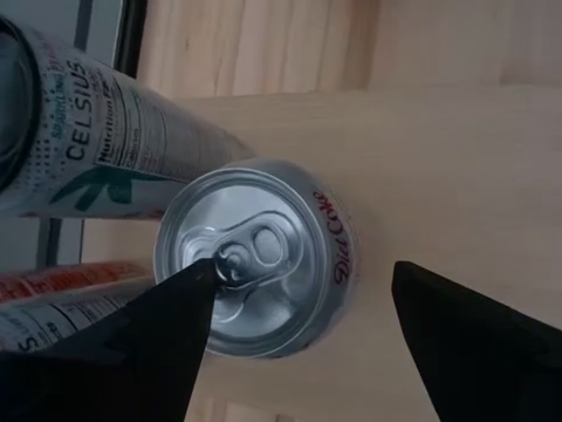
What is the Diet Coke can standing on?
A light wooden surface
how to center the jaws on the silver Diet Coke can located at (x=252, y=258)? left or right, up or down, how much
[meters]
0.016m left / 0.005m up
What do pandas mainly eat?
Bamboo
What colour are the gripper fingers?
Black
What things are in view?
Three drink cans, a wooden surface, black gripper fingers
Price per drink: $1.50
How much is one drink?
$1.50
